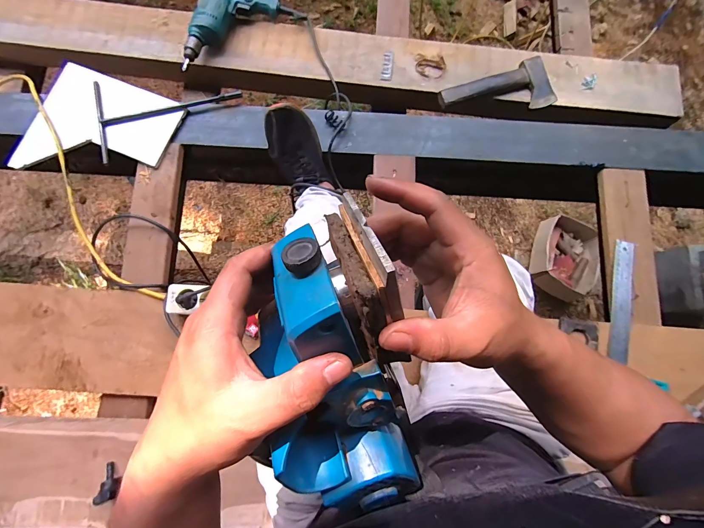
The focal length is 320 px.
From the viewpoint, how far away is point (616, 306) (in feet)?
2.143

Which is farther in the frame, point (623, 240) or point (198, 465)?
point (623, 240)

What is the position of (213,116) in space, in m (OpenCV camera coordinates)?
(-0.312, -0.334, 0.720)

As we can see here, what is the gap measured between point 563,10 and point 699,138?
512mm

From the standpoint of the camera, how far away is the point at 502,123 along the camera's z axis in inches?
27.72

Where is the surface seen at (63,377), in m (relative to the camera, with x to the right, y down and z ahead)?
(-0.546, 0.214, 0.605)

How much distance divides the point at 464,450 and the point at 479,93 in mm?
772

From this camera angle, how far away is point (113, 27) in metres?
0.799

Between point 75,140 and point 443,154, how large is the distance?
80.7 cm

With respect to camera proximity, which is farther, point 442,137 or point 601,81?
point 601,81

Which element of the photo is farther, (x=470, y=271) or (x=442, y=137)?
(x=442, y=137)

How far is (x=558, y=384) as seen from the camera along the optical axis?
0.240 m

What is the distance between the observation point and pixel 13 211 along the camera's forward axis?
1.707m

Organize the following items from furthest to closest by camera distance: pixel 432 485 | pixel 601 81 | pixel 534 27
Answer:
pixel 534 27
pixel 601 81
pixel 432 485

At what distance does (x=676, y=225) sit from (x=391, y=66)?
6.256ft

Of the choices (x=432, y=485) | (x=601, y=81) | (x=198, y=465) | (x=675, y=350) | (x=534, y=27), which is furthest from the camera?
(x=534, y=27)

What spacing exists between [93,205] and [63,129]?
1221mm

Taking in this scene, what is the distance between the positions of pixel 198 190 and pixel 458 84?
140.0 centimetres

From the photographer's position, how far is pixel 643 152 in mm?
709

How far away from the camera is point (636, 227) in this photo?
26.83 inches

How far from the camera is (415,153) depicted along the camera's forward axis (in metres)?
0.701

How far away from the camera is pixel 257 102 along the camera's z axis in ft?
5.778

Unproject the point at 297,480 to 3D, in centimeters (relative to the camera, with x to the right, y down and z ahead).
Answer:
(-3.3, 13.3, 19.6)
